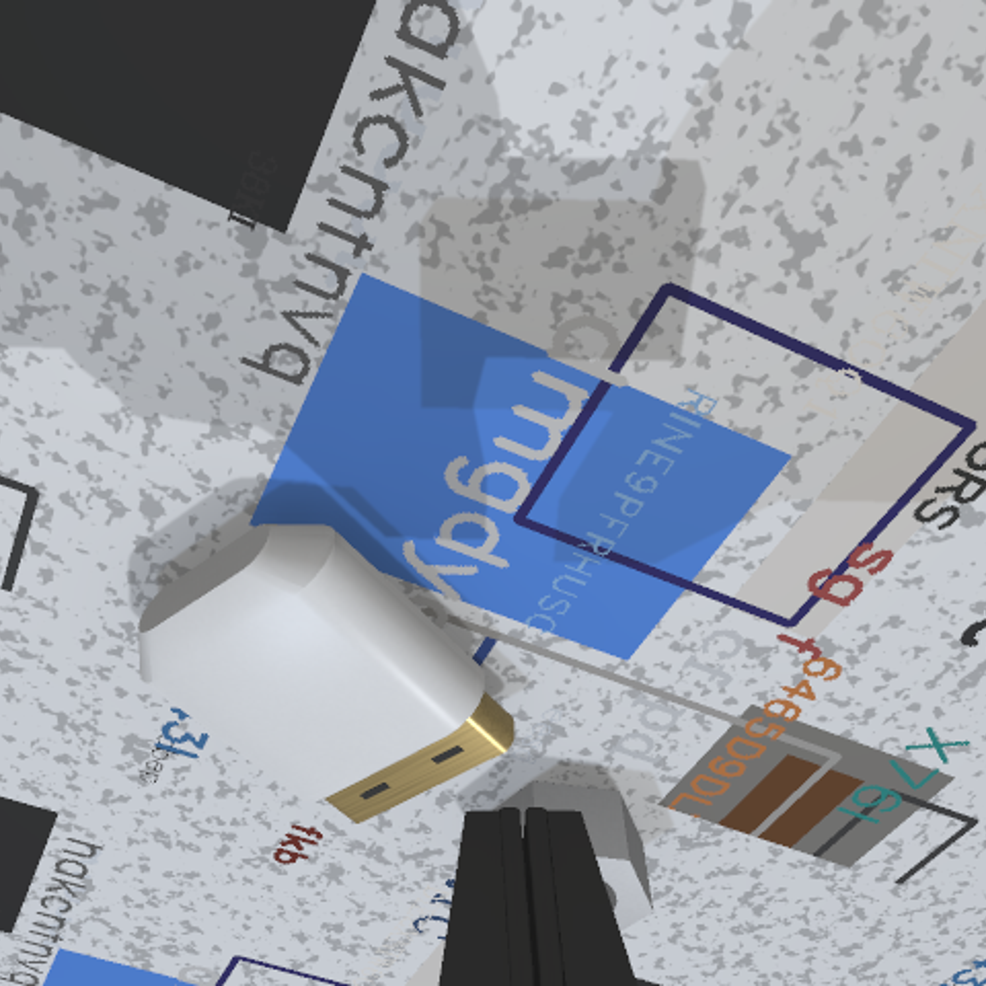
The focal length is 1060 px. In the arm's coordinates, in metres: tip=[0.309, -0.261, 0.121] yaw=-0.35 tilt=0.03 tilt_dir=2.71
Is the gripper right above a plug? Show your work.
Plug: at (319, 672)
Going straight down, the gripper lands at: (510, 617)
Gap right in the picture ≈ -0.026 m
Gap up in the picture ≈ 0.002 m
Picture right, in the arm's axes = (cos(yaw), sin(yaw)) = (cos(-0.35), sin(-0.35)) = (0.939, -0.343)
Picture up, in the arm's axes = (-sin(yaw), cos(yaw)) = (0.343, 0.939)
Move = gap right × picture right + gap up × picture up = -0.026 × (0.939, -0.343) + 0.002 × (0.343, 0.939) = (-0.024, 0.011) m
New position = tip + move = (0.309, -0.261) + (-0.024, 0.011) = (0.285, -0.250) m
Length of the move = √((-0.024)² + 0.011²) = 0.026 m
Lined up (within 0.02 m)? 0.026 ≥ 0.02, so no
